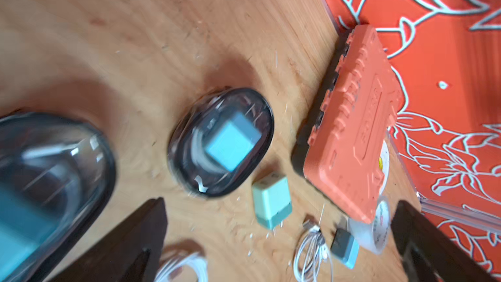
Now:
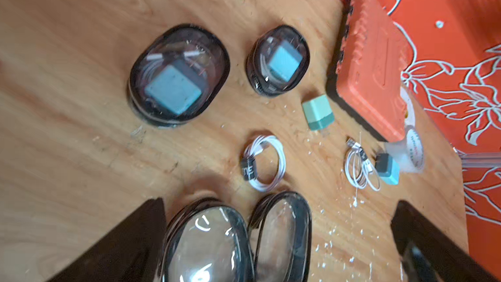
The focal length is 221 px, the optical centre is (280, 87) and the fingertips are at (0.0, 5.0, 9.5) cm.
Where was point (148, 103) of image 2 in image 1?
out of view
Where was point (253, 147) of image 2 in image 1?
out of view
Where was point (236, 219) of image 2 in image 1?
out of view
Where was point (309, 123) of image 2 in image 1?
[257, 215]
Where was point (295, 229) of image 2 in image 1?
out of view
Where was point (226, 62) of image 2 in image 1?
[108, 180]
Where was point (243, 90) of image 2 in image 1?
[157, 183]
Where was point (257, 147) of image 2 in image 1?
[162, 281]
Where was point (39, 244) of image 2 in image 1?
out of view
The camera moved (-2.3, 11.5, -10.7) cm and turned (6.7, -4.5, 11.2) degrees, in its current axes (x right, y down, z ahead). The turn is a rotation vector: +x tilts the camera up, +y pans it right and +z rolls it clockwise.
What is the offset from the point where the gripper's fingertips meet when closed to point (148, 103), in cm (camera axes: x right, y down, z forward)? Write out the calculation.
In image 1: out of view, so can't triangulate
Estimated depth ≈ 19.5 cm
Right of the camera ≈ -11.8 cm
Down from the camera ≈ 1.4 cm
From the fingertips = (right, down, depth) − fingertips = (-11.8, 1.4, 19.5) − (0.0, 5.0, 9.5) = (-11.8, -3.6, 10.0) cm
Between the fingers? no
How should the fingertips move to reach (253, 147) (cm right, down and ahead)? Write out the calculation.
In image 1: out of view, so can't triangulate
Estimated depth ≈ 26.8 cm
Right of the camera ≈ -3.2 cm
Down from the camera ≈ 6.9 cm
From the fingertips = (right, down, depth) − fingertips = (-3.2, 6.9, 26.8) − (0.0, 5.0, 9.5) = (-3.2, 1.9, 17.3) cm
Between the fingers? no
